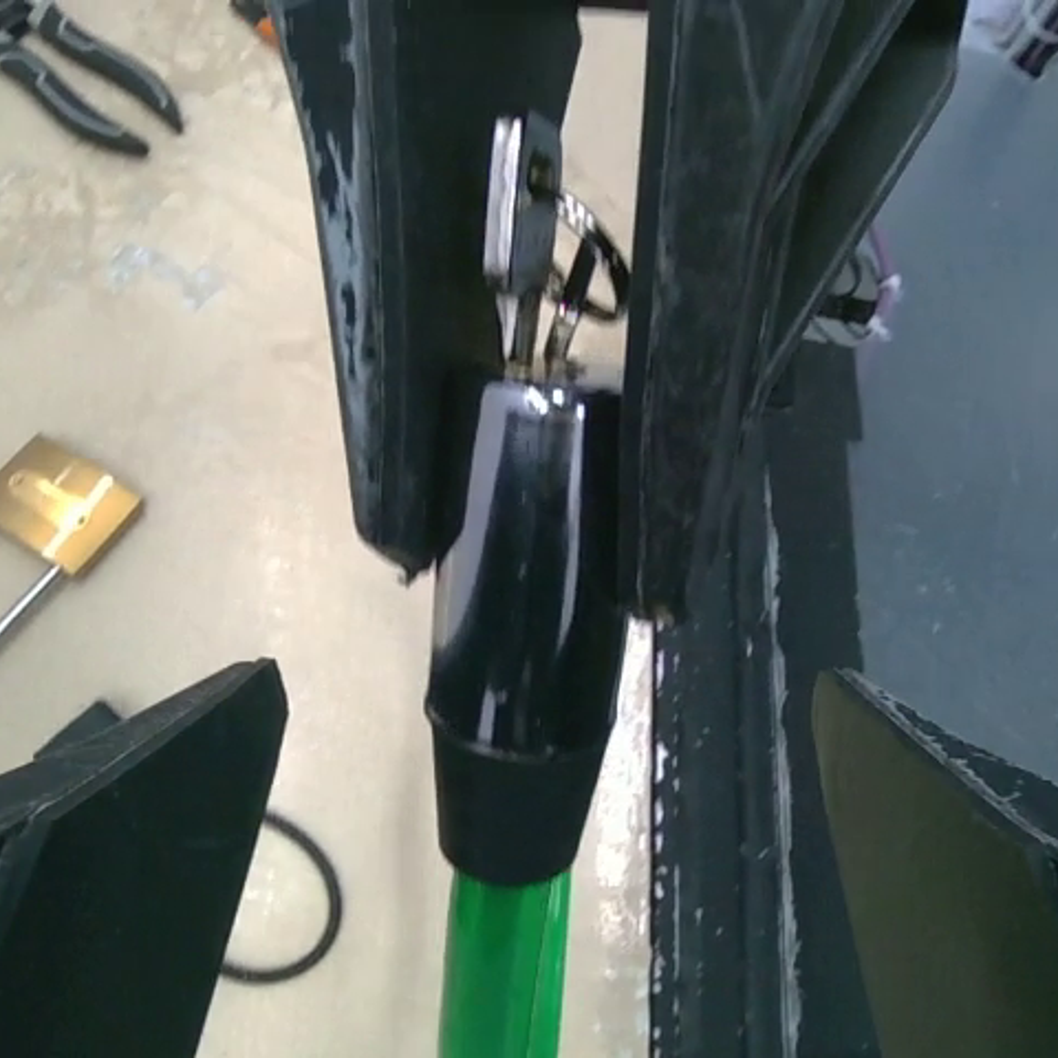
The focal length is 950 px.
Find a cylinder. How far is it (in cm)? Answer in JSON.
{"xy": [523, 622], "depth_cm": 9.3}
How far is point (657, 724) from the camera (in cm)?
45.9
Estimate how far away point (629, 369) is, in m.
0.082
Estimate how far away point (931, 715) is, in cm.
49.4
